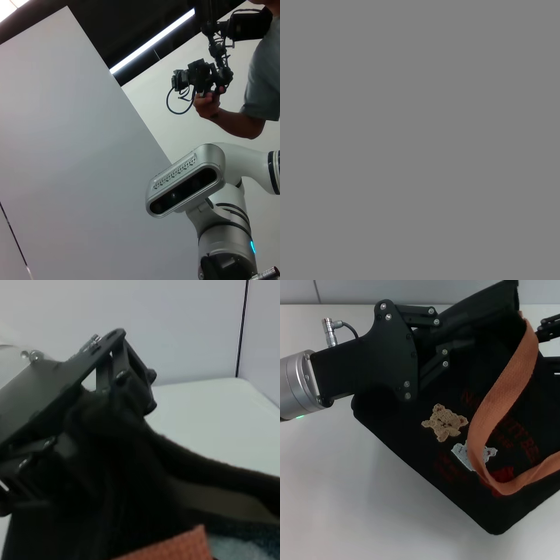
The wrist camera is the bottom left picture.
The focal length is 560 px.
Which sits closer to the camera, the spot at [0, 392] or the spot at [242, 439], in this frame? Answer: The spot at [0, 392] is in front.
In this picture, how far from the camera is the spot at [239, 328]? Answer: Approximately 92.0cm.
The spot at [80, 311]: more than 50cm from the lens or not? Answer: yes
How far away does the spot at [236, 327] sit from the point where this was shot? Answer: Around 91.8cm.
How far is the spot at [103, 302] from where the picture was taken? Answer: The depth is 83.0cm.
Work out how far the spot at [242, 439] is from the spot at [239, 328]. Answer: approx 23.8cm
